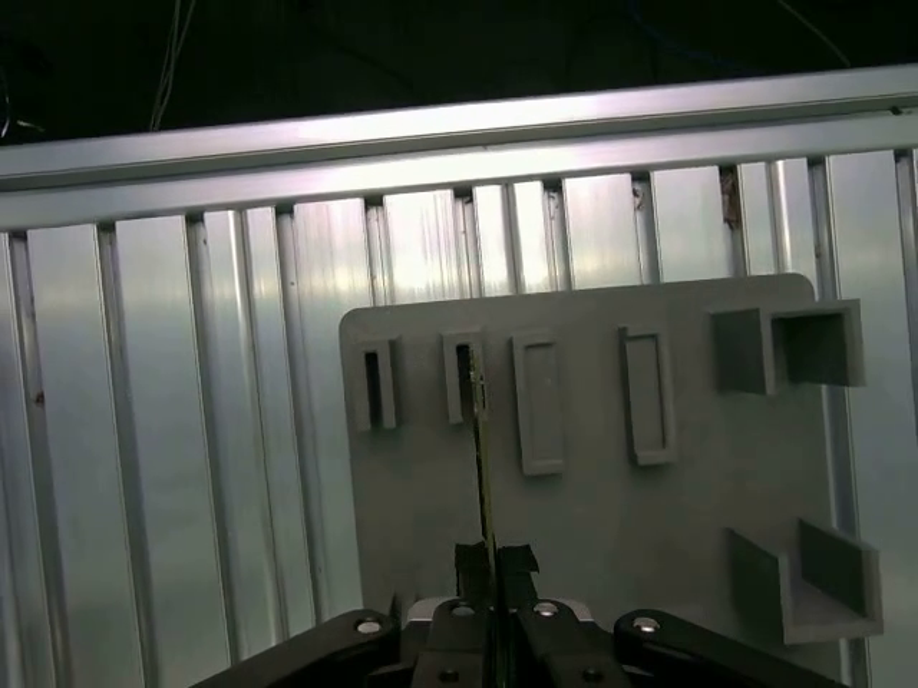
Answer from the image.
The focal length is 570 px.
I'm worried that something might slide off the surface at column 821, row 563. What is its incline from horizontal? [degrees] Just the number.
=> 85
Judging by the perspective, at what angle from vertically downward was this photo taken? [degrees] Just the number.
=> 0
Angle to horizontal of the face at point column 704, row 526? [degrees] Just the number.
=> 0
